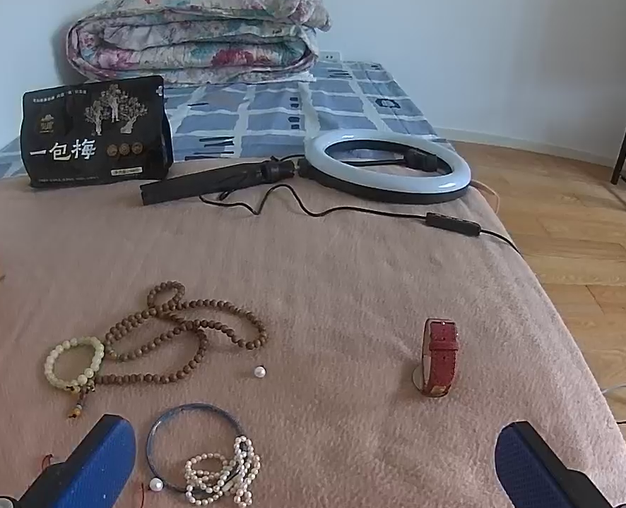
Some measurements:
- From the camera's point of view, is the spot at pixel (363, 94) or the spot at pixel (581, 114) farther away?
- It's the spot at pixel (581, 114).
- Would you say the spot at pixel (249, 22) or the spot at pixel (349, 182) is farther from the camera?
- That would be the spot at pixel (249, 22).
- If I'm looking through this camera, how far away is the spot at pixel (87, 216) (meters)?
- Its depth is about 0.514 metres.
